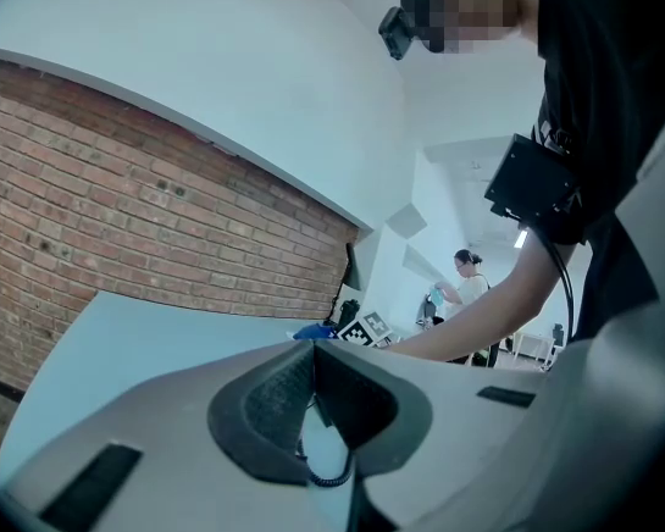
Operator: How much distance separates the camera from pixel (x=175, y=204)? Roughly is fine. Reply in plain English.
Robot: That's 0.52 m.
Operator: Distance of pixel (x=333, y=256) relative to pixel (x=175, y=204)? Roughly is fine. Reply in plain English.
Robot: I get 0.89 m.
Operator: What's farther from the viewpoint: pixel (x=377, y=140) or pixel (x=211, y=306)? Reply in plain English.
Robot: Pixel (x=377, y=140) sits farther back.
Operator: i need the depth for pixel (x=204, y=323)
Roughly is fine. Reply in plain English.
Robot: 0.58 m from the camera.
Operator: Find the depth of pixel (x=369, y=238). Roughly is fine. Reply in plain English.
Robot: 1.22 m, roughly.
